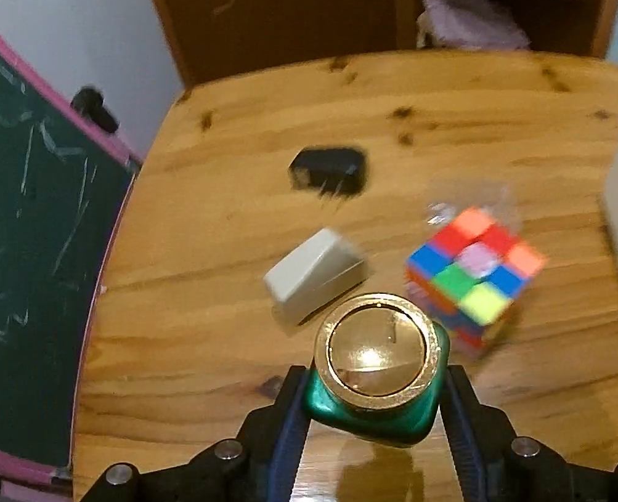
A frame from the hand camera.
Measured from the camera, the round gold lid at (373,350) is 0.099 m away.
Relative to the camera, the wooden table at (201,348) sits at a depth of 0.250 m.
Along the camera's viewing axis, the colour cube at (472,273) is 0.178 m out.
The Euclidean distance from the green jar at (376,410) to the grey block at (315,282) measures 0.138 m.
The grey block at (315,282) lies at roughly 0.224 m from the camera.
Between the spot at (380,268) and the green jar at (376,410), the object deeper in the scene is the spot at (380,268).
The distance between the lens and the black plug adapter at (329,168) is 0.294 m.
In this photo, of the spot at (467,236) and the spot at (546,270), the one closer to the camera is the spot at (467,236).
